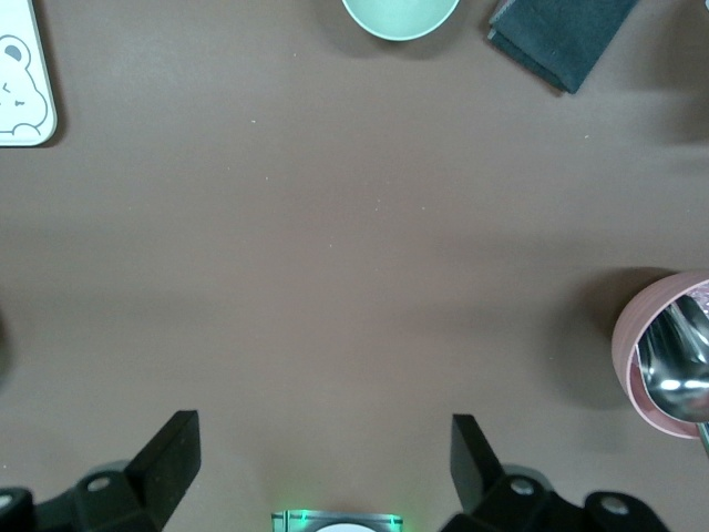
Aligning the TCP with the pink bowl at column 650, row 302 requires a shift to the right.
